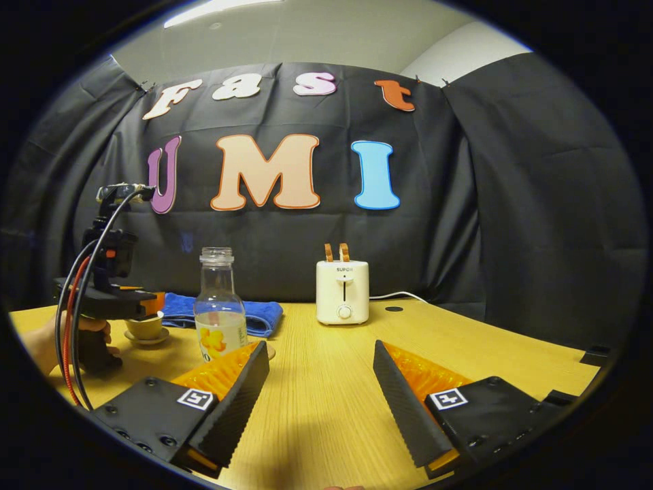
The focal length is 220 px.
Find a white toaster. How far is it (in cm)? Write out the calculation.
Pixel: (340, 276)
Opposite edges: (315, 292), (369, 292)
Apparent size = 369 - 315 = 54 px
True size: about 12.7 cm
Distance from the camera = focal length * true size / apparent size = 220 * 12.7 / 54 = 51.7 cm
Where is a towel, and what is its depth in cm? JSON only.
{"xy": [183, 312], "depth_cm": 42.8}
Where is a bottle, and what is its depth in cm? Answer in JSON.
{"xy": [219, 308], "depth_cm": 20.7}
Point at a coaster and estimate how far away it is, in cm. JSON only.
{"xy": [164, 332], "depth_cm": 29.3}
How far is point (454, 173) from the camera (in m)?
0.725
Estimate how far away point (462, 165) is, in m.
0.711
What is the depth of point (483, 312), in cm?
63.1
